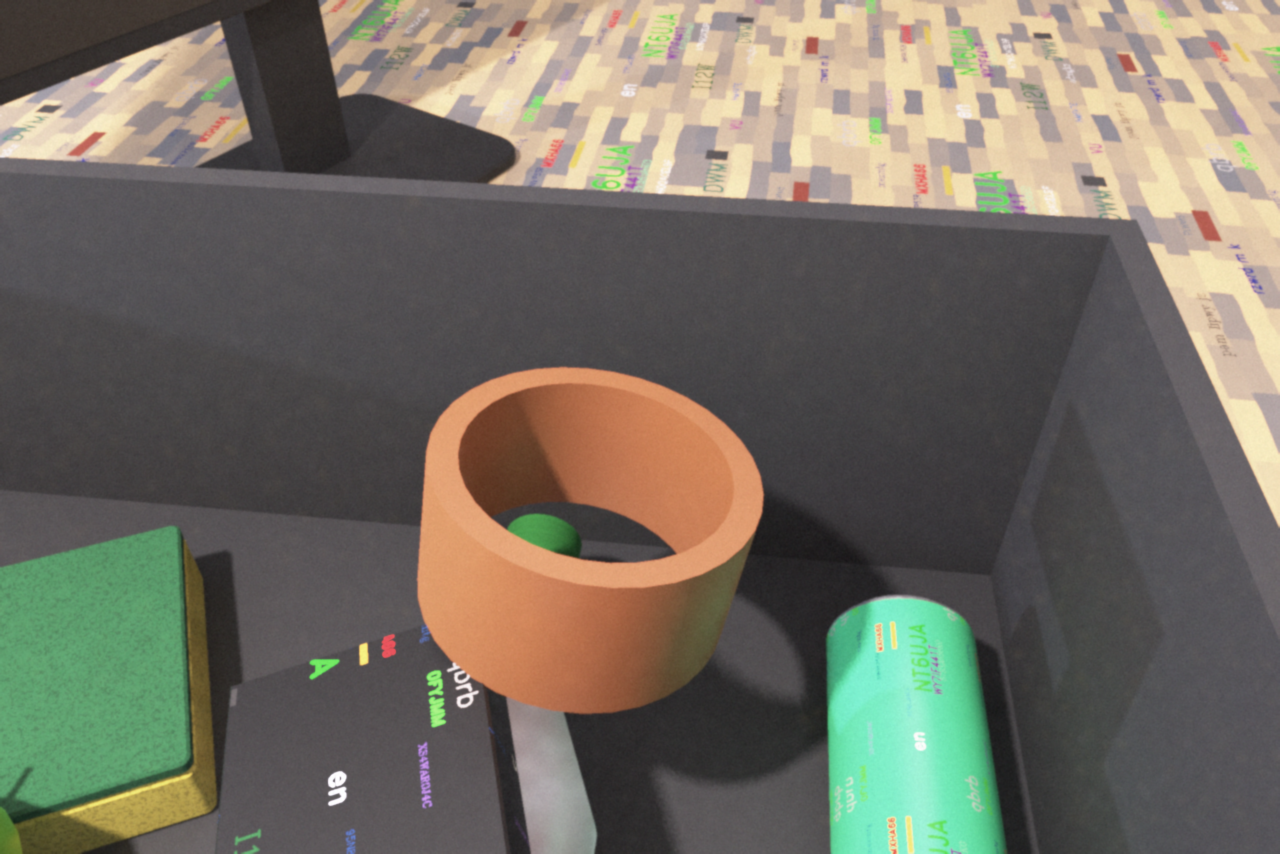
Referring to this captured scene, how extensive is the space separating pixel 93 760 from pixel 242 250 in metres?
0.179

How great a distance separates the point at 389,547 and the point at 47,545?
0.495 feet

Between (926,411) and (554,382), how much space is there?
151 mm

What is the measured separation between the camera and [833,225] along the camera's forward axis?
33.2 cm

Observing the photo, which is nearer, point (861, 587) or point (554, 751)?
point (554, 751)

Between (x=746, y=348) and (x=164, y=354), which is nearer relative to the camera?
(x=746, y=348)

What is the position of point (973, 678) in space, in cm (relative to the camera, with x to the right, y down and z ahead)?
(11.3, 8.5, 34.6)

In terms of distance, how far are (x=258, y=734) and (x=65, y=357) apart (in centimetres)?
21.9

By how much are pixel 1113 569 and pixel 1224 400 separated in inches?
11.07

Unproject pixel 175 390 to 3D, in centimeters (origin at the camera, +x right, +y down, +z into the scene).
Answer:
(-19.0, -1.5, 41.8)

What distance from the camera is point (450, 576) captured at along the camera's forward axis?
263mm

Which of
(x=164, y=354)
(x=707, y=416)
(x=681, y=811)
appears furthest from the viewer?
(x=164, y=354)

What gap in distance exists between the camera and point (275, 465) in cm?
44.2

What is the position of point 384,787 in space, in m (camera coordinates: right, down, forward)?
(-0.064, 0.090, 0.255)

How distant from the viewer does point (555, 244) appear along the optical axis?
0.350 metres

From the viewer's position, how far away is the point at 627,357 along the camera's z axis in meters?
0.379

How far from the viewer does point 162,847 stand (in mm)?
349

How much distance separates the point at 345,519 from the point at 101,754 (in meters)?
0.147

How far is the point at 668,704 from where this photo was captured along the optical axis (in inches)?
15.33

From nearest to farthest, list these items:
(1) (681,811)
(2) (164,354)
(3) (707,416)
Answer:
(3) (707,416), (1) (681,811), (2) (164,354)

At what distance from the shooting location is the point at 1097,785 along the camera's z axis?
0.299 metres

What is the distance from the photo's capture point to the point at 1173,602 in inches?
10.17
